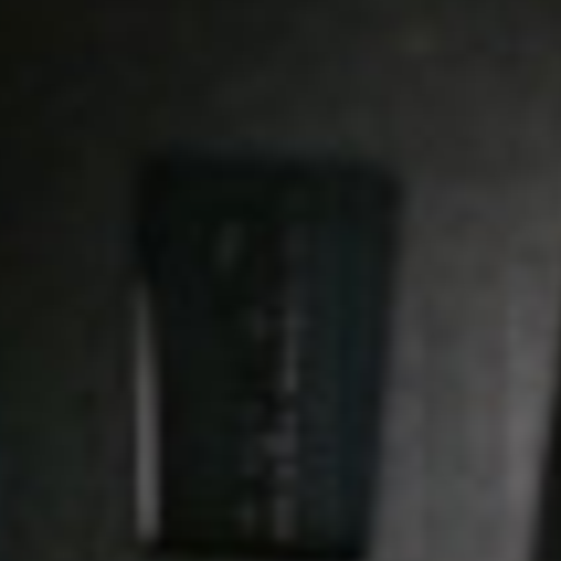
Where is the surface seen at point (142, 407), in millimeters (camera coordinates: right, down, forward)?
(-6, 5, 68)

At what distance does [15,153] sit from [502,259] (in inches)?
0.75

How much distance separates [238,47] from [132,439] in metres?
0.019

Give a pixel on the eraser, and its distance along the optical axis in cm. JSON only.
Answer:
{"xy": [269, 354], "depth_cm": 6.6}

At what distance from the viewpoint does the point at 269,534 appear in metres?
0.071

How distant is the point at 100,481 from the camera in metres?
0.070

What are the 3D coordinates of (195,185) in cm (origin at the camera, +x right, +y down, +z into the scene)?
(-0.3, -0.4, 6.1)

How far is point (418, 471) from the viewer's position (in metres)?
0.068

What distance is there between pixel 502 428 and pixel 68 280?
0.019m

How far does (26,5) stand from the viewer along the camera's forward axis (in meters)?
0.058

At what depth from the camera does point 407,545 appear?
7.1 centimetres

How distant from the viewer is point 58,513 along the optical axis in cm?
7.1

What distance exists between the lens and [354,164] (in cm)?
6.0

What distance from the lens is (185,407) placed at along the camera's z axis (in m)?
0.067
